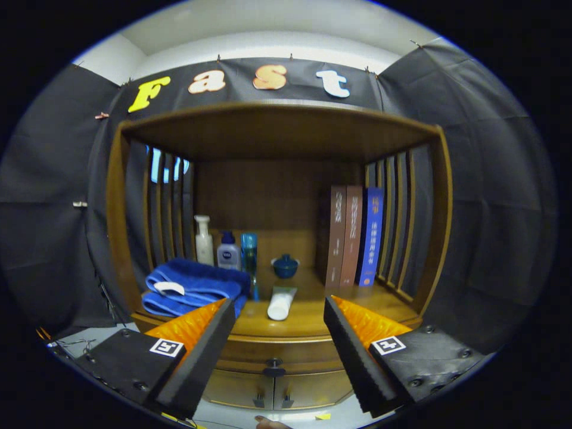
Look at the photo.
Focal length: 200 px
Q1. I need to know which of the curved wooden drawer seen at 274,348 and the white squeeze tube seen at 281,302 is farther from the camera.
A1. the white squeeze tube

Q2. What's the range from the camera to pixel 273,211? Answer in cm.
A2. 59.4 cm

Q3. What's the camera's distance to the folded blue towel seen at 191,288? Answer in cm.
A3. 29.5 cm

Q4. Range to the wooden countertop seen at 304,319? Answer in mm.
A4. 297 mm

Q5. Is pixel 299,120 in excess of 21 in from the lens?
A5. no

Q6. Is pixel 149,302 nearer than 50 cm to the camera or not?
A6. yes

